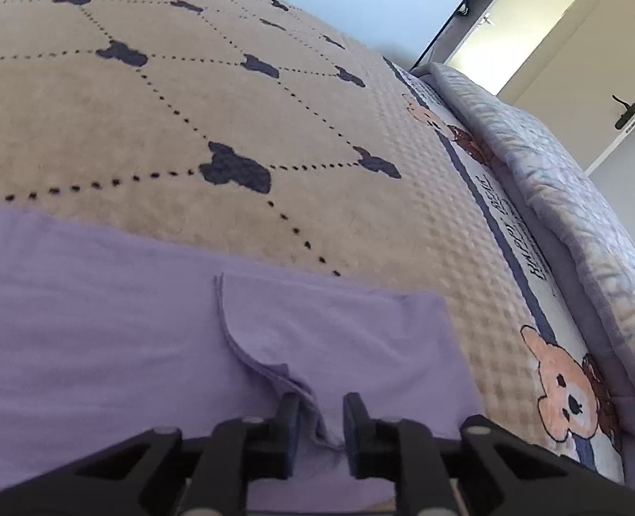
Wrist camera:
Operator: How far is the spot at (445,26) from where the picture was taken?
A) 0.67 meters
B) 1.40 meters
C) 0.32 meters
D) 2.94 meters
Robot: B
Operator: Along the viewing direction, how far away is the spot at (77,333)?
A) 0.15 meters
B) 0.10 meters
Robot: A
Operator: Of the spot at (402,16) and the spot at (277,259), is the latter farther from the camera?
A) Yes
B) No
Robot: B
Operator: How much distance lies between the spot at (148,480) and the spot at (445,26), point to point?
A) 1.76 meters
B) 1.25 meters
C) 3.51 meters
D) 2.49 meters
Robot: A
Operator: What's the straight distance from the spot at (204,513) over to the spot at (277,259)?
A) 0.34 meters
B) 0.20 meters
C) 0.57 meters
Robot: B
